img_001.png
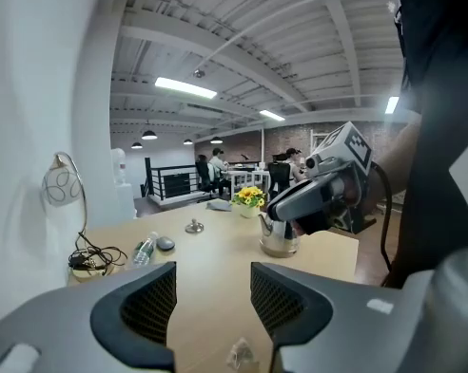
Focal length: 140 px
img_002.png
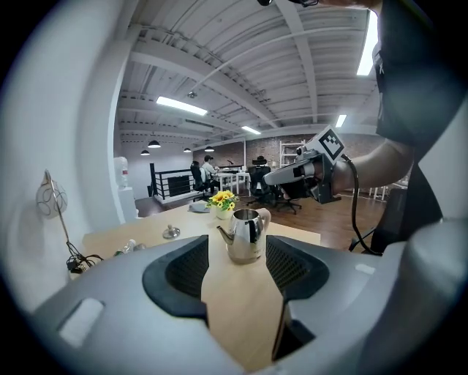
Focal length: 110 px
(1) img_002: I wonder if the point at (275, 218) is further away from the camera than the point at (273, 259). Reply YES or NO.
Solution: YES.
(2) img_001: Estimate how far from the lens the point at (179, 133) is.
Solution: Measured from the camera, the point at (179, 133) is 542.2 cm away.
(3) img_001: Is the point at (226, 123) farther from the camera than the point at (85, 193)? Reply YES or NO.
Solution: YES.
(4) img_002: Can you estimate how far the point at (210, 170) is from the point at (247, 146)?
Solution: The actual distance between the point at (247, 146) and the point at (210, 170) is close to 276.9 cm.
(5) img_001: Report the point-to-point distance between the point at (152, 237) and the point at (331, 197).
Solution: The real-world distance between the point at (152, 237) and the point at (331, 197) is approximately 59.7 cm.
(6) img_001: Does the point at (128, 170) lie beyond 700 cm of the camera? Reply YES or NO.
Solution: NO.
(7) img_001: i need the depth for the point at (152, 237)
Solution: The z-distance from the camera to the point at (152, 237) is 50.4 cm.
